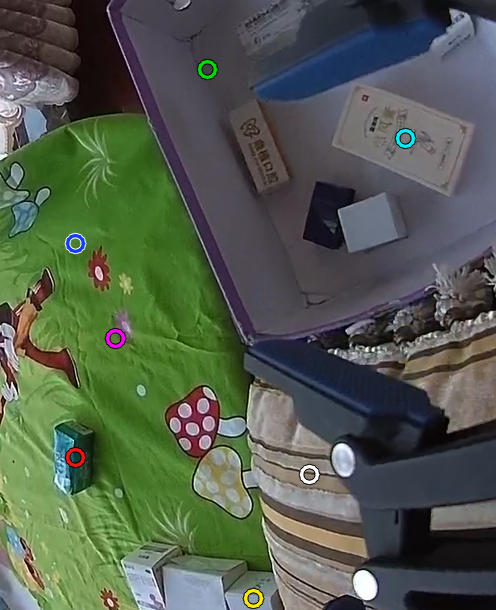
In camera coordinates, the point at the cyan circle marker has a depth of 29.2 centimetres.
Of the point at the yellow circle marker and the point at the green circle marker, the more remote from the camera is the point at the green circle marker.
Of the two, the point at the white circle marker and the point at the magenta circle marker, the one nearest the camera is the point at the white circle marker.
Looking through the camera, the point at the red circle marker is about 40.5 centimetres away.
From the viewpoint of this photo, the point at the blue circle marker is 38.5 centimetres away.
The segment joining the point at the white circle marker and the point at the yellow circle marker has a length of 15.5 centimetres.
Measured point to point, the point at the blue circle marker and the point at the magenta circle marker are 9.1 centimetres apart.
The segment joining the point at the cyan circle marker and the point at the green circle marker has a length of 21.7 centimetres.
